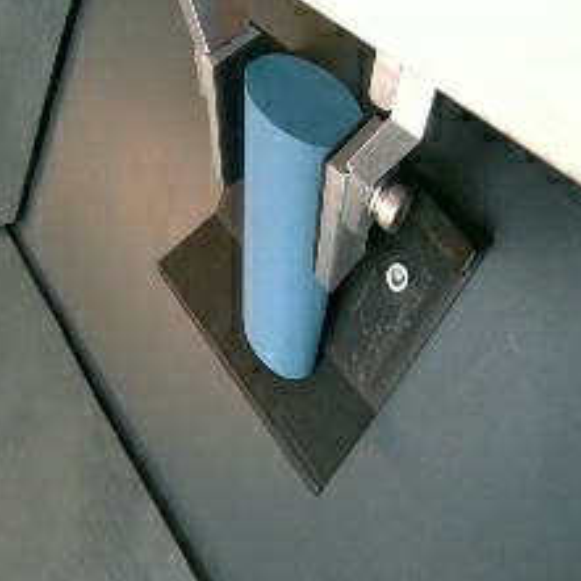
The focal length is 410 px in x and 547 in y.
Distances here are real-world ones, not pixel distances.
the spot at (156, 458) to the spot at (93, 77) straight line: 0.21 meters
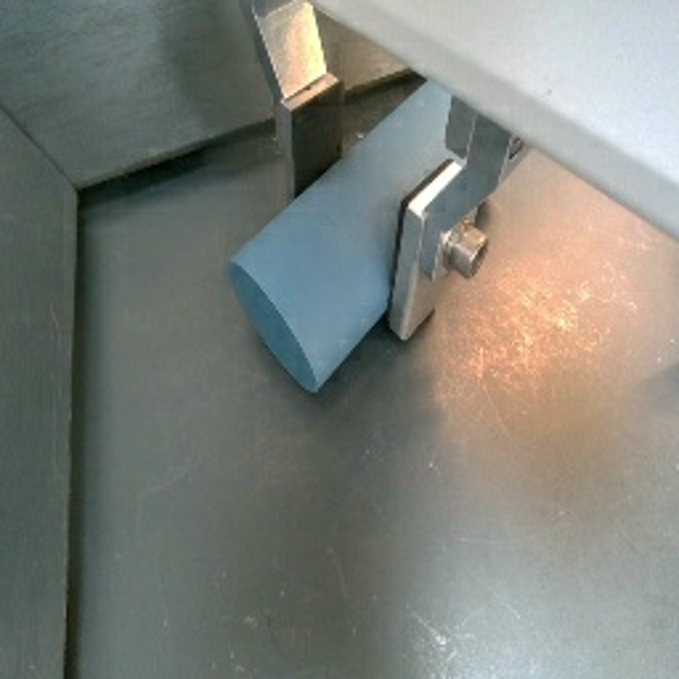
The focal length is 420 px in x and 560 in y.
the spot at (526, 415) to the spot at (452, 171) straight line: 0.06 meters
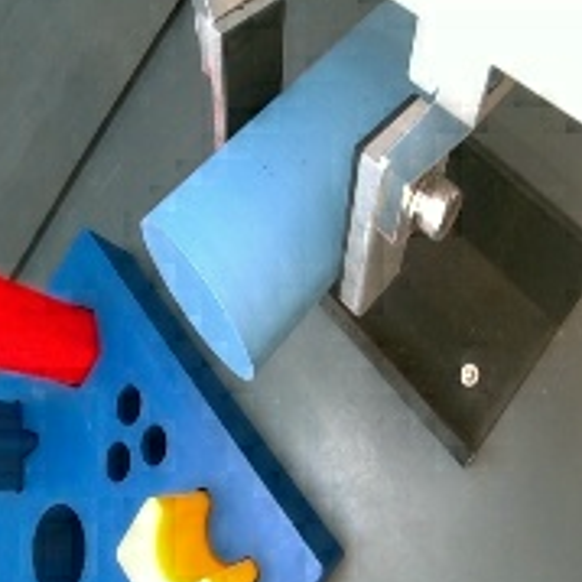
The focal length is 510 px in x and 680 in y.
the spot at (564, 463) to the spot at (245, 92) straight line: 0.23 meters
